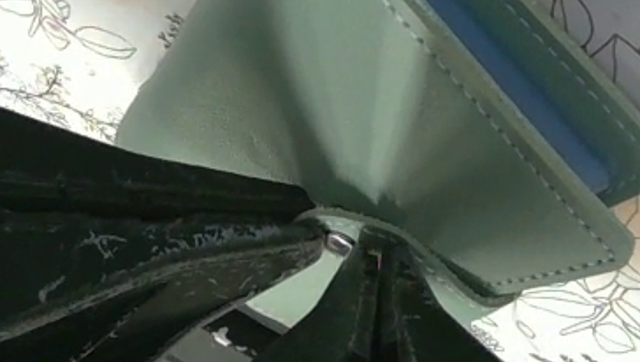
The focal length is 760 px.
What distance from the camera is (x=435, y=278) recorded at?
0.474ft

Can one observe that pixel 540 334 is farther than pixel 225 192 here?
Yes

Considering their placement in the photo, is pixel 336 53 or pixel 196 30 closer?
pixel 336 53

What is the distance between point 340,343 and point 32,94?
16.5cm

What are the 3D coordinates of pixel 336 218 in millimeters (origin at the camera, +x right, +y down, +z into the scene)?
(3, 7, 144)

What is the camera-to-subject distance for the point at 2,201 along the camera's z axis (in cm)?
10.2

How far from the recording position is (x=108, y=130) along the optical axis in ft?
0.712

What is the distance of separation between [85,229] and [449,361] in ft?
0.173

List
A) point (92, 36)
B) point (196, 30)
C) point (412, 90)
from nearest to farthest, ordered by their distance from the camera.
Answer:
point (412, 90) → point (196, 30) → point (92, 36)

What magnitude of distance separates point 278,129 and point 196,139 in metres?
0.025

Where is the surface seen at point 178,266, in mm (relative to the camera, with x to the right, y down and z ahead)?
(-21, 13, 116)

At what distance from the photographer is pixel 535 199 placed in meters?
0.118

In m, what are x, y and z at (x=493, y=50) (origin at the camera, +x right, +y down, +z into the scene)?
(0.027, -0.021, 0.117)

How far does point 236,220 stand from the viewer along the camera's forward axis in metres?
0.131

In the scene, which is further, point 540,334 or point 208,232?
point 540,334

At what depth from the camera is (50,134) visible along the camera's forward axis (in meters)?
0.112

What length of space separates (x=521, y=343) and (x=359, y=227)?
5.7 cm

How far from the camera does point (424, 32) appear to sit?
110mm

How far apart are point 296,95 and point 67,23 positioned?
83 millimetres

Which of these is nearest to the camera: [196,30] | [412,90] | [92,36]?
[412,90]

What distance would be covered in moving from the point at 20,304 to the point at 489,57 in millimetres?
75

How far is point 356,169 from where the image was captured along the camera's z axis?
136 millimetres

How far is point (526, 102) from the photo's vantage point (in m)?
0.118
